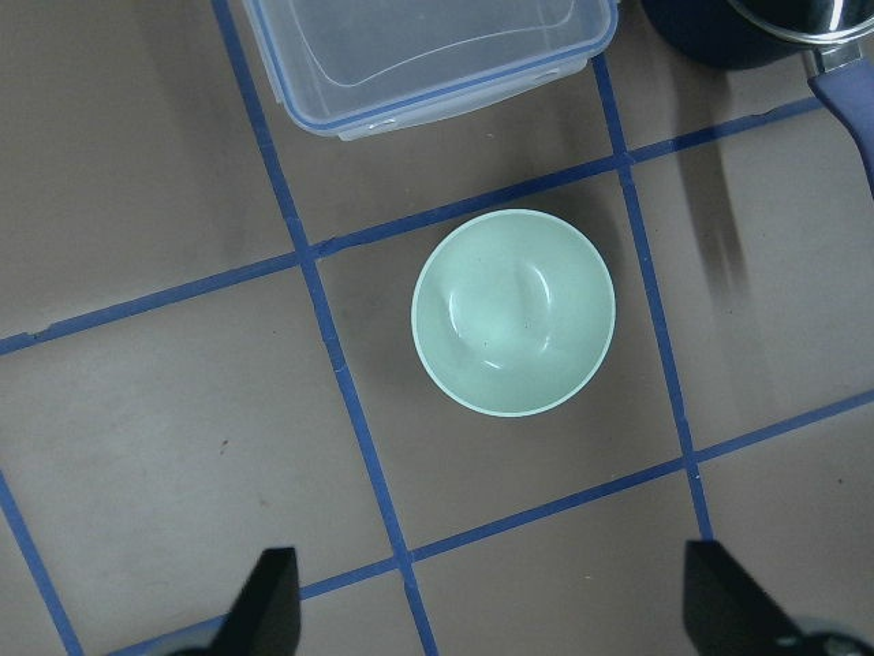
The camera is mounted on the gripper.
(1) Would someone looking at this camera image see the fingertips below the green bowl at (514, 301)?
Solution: Yes.
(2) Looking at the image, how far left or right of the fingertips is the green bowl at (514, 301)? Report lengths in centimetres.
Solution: Just about 4.1 cm right.
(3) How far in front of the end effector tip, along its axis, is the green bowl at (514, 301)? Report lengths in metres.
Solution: Close to 0.305 m.
